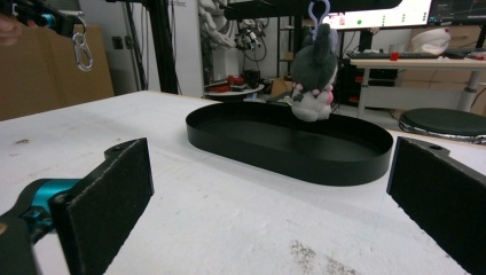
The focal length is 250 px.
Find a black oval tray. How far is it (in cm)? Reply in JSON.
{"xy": [331, 151], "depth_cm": 33.0}
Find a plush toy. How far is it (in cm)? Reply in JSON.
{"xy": [314, 65], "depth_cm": 31.6}
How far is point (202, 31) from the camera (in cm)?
291.7
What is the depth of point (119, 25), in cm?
209.1
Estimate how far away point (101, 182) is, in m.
0.062
